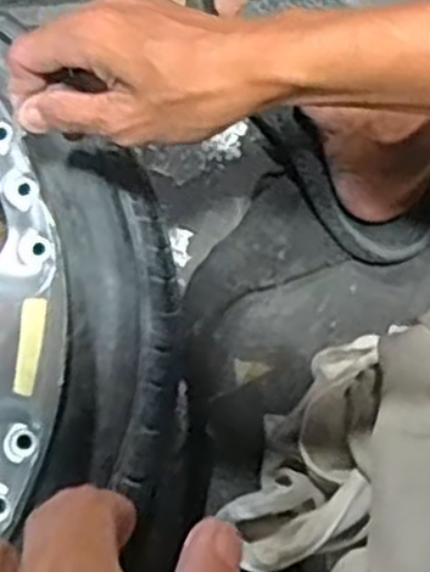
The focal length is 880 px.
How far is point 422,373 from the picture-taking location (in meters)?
0.580

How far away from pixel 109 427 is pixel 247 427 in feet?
0.604

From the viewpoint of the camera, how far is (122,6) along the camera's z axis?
41.9cm

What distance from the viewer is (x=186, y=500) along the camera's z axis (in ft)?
2.241

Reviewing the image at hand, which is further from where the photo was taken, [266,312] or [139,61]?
[266,312]

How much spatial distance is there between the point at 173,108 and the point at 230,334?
31.2cm

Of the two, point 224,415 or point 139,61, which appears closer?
point 139,61

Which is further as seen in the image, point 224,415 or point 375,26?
point 224,415

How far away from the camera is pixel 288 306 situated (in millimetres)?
700

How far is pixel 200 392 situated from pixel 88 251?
0.661 feet

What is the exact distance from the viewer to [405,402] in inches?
22.70

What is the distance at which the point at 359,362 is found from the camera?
67.2 centimetres

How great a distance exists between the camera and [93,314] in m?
0.530

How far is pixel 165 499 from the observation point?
26.86 inches

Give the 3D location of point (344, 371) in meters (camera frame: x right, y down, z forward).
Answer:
(0.097, 0.063, 0.670)

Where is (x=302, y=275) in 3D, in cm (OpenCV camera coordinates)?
(7.0, -0.9, 70.1)

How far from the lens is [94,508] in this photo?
21.6 centimetres

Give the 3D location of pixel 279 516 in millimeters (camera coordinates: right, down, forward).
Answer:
(45, 158, 631)

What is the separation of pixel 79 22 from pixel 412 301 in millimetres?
392

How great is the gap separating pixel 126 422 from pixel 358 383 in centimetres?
19.0

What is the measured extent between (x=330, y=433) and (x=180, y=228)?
199 millimetres

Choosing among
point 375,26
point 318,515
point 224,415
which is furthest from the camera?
point 224,415

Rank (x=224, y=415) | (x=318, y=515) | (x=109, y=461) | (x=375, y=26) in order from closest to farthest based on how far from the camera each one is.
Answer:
(x=375, y=26), (x=109, y=461), (x=318, y=515), (x=224, y=415)
